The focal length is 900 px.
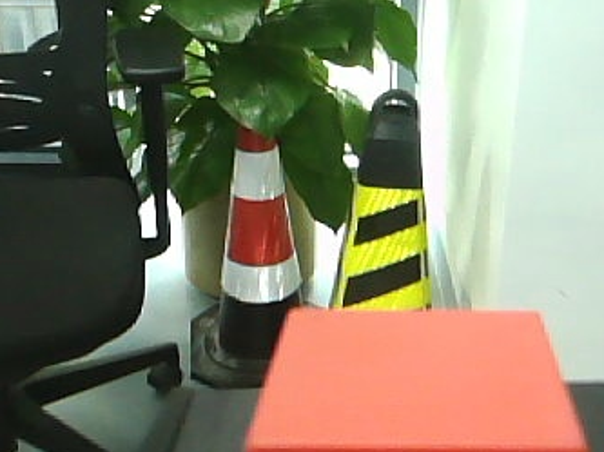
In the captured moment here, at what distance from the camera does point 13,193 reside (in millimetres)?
1410

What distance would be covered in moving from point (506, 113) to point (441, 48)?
2.114 feet

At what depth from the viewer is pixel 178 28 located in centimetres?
145.8

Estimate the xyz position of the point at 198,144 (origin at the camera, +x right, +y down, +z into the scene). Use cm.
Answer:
(-18.4, -14.8, 164.0)

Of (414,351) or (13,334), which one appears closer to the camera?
(414,351)

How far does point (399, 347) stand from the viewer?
9.2 cm

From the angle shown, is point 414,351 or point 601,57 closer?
point 414,351

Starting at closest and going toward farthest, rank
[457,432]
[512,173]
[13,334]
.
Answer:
[457,432]
[13,334]
[512,173]

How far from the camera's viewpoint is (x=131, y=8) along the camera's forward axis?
1.453m

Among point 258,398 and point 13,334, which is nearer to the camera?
point 258,398

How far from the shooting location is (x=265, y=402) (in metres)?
0.085

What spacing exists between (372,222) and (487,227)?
0.192 meters

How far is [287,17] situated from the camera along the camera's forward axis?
4.969 feet

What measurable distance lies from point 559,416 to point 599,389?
0.045ft

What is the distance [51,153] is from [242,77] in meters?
0.338

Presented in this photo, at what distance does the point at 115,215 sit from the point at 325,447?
1.270 m

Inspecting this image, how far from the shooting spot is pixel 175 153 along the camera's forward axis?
5.308 ft

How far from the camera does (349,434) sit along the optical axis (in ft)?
0.259

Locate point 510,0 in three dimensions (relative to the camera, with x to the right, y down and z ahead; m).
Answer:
(0.299, -0.324, 1.252)

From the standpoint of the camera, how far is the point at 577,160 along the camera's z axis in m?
1.259

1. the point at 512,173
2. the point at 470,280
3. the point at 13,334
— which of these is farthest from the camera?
the point at 470,280

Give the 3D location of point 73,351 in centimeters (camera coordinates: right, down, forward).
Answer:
(-26.8, 14.8, 110.6)

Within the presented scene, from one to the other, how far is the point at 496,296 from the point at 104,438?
0.708 meters
